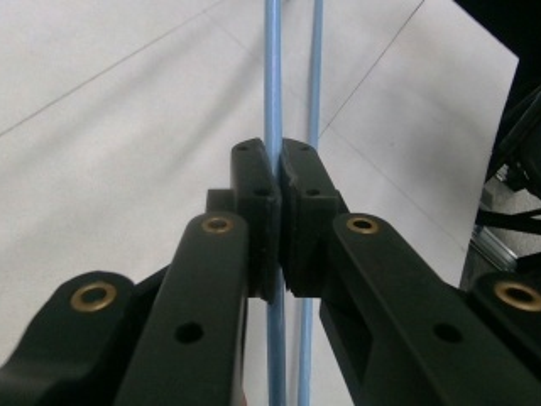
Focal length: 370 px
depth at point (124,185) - 0.138 m
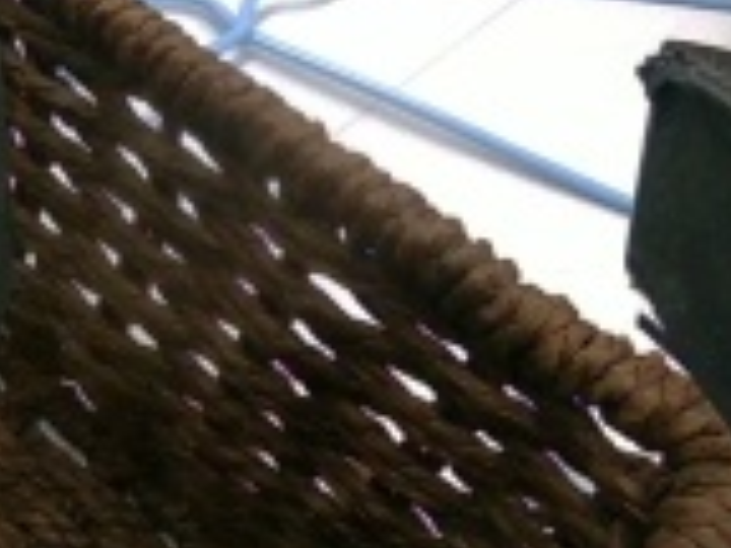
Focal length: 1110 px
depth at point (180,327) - 0.178 m
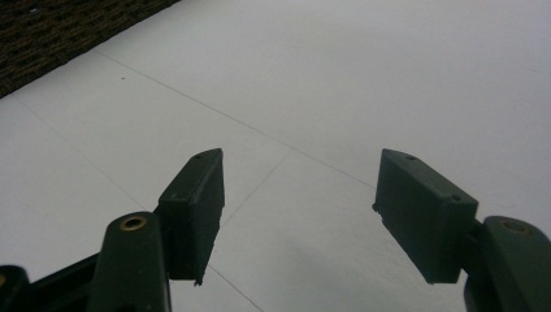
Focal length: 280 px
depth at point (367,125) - 0.205 m
